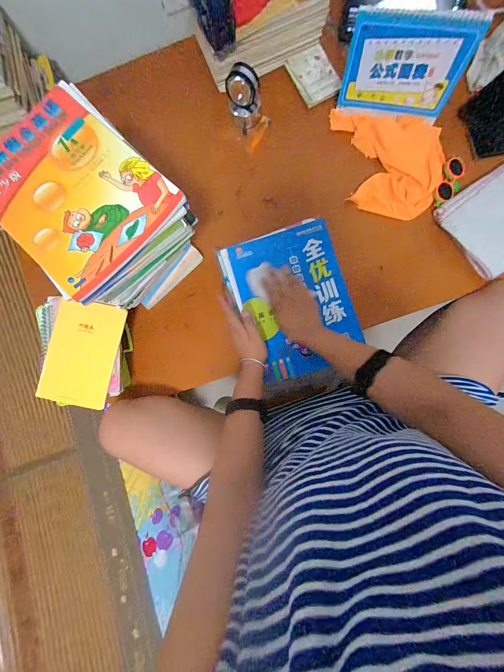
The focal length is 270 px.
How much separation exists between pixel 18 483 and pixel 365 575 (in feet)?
3.801

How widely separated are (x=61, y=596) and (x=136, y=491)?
1.442 ft

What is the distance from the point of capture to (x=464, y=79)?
571 millimetres

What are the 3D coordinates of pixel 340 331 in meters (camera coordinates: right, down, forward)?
(0.171, -0.009, 0.522)

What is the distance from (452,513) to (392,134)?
688mm

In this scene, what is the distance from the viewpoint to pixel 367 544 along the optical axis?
197 millimetres

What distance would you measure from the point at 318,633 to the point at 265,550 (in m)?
0.070

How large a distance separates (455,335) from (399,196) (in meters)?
0.318

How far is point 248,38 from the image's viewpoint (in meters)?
0.558

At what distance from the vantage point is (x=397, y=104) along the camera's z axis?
549 millimetres

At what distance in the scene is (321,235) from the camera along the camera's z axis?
549mm

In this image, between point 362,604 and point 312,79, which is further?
point 312,79

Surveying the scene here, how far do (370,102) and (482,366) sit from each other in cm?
59.9

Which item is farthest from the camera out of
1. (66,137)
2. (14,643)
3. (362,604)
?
(14,643)

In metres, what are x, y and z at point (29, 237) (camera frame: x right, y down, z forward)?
(-0.307, -0.137, 0.373)

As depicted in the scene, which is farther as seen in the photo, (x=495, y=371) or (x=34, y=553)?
(x=34, y=553)

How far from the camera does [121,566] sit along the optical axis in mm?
812

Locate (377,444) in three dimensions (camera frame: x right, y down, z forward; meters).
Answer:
(0.127, 0.110, 0.273)

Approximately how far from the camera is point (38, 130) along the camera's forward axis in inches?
15.91

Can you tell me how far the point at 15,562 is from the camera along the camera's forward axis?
2.757 feet

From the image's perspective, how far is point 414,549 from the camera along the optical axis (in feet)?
0.595

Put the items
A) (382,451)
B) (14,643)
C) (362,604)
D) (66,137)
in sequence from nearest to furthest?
1. (362,604)
2. (382,451)
3. (66,137)
4. (14,643)

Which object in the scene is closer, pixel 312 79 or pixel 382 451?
pixel 382 451
